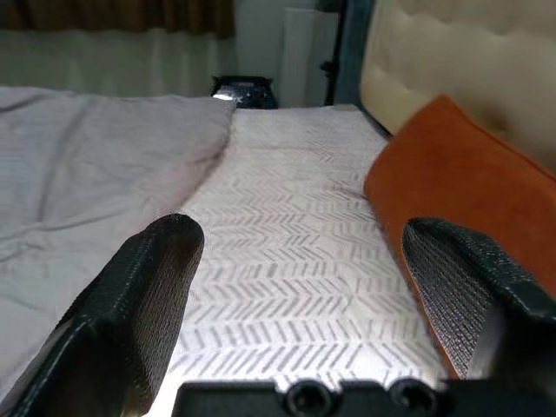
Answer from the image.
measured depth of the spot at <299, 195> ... 733 mm.
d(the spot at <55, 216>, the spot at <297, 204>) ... 428 mm.
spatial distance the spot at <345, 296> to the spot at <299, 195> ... 280 mm.
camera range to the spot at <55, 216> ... 591 mm.
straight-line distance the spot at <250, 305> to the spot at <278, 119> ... 714 mm.
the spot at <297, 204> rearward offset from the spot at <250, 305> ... 217 mm.
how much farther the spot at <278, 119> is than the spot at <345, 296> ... 572 mm.
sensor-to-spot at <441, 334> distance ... 86 mm.
